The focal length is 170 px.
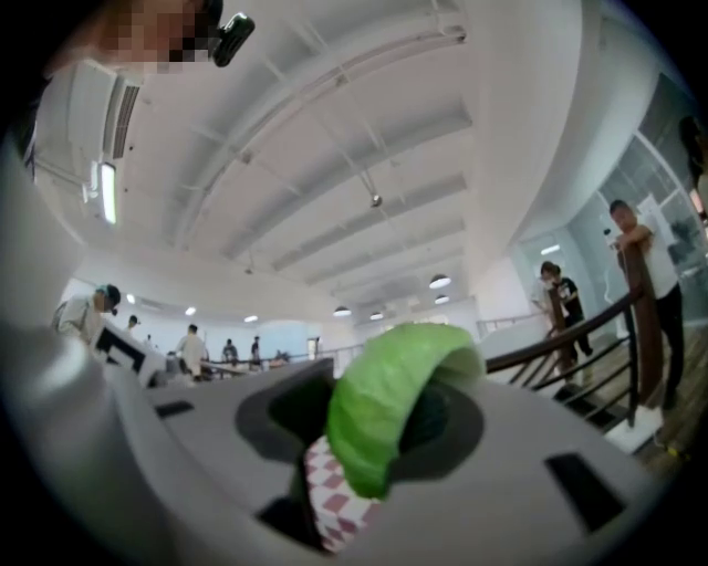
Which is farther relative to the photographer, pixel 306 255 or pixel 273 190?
pixel 306 255

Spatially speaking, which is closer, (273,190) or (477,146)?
(477,146)

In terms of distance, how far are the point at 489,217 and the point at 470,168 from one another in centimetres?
97.0

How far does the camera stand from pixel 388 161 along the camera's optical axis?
7.422 feet

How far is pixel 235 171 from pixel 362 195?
2194 millimetres

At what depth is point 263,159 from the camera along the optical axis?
1.895m

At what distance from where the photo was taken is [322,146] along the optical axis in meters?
1.968

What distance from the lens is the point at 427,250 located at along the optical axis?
506.1cm

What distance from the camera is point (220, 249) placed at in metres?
3.528

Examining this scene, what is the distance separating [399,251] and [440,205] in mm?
1791

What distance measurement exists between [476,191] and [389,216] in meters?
1.849

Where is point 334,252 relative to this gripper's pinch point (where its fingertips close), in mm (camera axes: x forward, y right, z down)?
(4639, -668, -801)

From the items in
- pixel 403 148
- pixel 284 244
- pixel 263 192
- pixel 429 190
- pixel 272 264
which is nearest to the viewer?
pixel 403 148

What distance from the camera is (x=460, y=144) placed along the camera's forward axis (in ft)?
6.624

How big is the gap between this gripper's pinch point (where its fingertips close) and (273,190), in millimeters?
3190

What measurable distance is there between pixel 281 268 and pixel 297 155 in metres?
3.521

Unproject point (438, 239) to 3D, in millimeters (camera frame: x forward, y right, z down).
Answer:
(4421, 2306, -1118)

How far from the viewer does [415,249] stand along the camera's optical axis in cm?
486.3

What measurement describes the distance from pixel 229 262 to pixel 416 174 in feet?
16.694

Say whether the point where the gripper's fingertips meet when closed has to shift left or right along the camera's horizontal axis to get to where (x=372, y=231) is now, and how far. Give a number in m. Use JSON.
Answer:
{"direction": "right", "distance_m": 0.370}

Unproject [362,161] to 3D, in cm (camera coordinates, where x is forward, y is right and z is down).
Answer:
(224.1, 6.6, -178.4)

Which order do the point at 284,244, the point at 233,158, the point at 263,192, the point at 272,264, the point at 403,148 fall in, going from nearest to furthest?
the point at 233,158 → the point at 403,148 → the point at 263,192 → the point at 284,244 → the point at 272,264

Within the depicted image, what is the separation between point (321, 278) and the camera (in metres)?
5.808

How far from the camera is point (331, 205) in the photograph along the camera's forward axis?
10.279 feet

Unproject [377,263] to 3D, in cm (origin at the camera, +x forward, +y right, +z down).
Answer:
(538.2, 64.8, -48.2)
